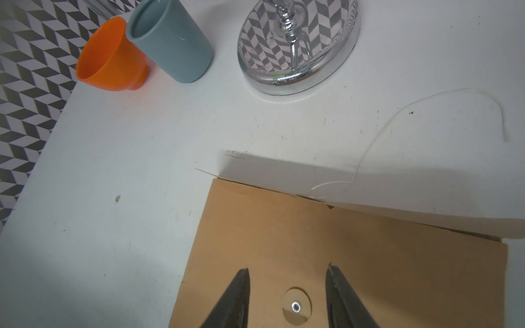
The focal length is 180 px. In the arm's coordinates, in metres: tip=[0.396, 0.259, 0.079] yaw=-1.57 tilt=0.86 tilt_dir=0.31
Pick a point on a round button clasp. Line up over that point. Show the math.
Round button clasp: pixel (296, 307)
Spot straight below the gripper: (304, 263)
Gap right in the picture: about -0.008 m
Gap up in the picture: about -0.029 m
Picture right, in the arm's axes = (cos(yaw), sin(yaw)) = (cos(-1.57), sin(-1.57)) = (0.001, -1.000)
Picture up, in the arm's axes = (-sin(yaw), cos(yaw)) = (1.000, 0.001)
Move = gap right * picture right + gap up * picture up = -0.008 * (0.001, -1.000) + (-0.029) * (1.000, 0.001) = (-0.029, 0.008) m
Target = tip + move = (0.396, 0.259) + (-0.029, 0.008) = (0.367, 0.267) m
Length of the move = sqrt((-0.029)^2 + 0.008^2) = 0.030 m
Lined up already (within 0.02 m)? 0.030 >= 0.02, so no
